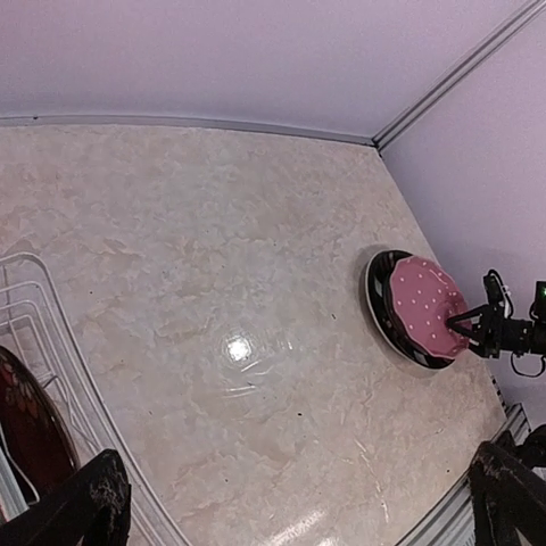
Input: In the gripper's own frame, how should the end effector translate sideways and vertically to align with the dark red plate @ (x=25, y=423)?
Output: left: 0.204 m, down: 0.123 m
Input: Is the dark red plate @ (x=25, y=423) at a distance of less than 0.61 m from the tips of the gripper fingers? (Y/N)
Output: Y
